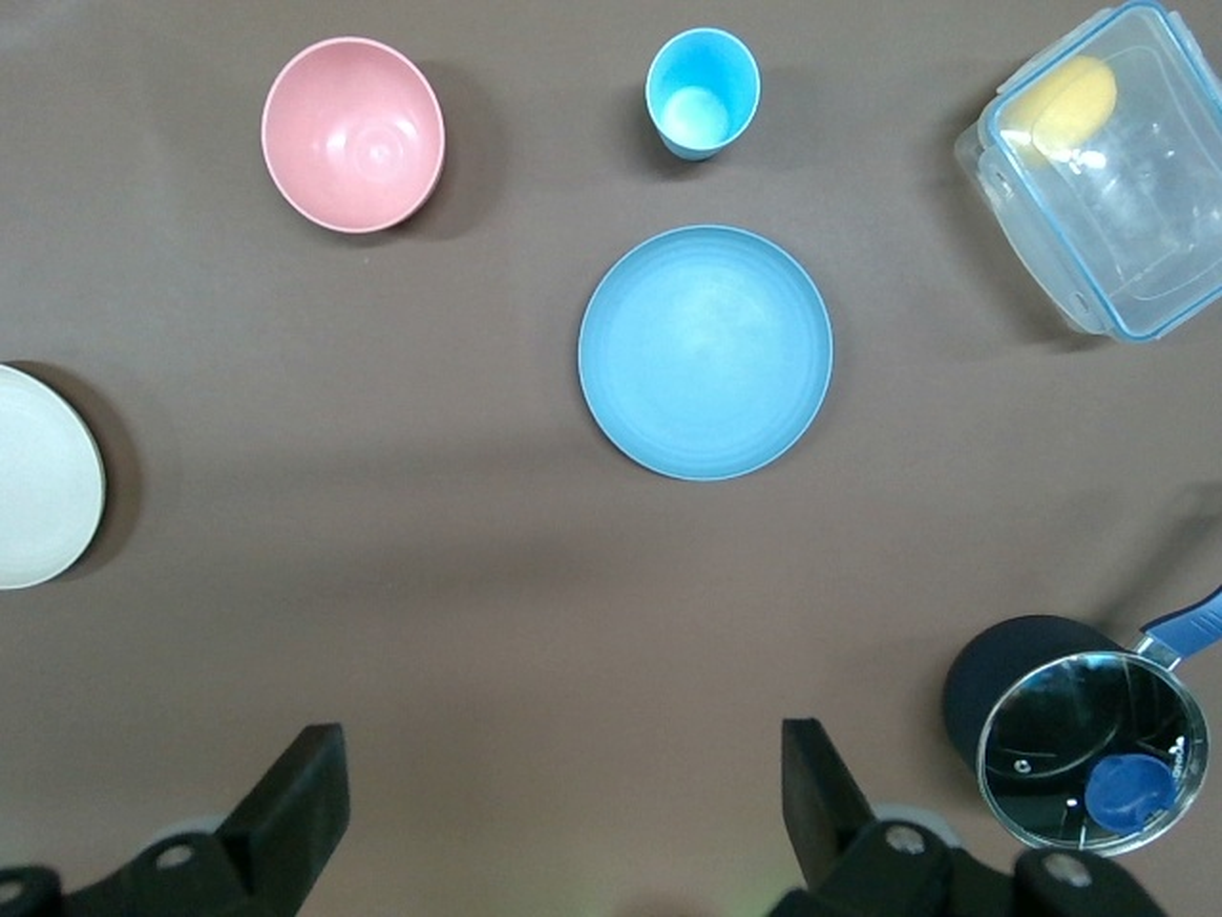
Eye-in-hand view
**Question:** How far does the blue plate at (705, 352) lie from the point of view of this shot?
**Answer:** 596 millimetres

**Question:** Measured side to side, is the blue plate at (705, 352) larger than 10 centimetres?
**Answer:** Yep

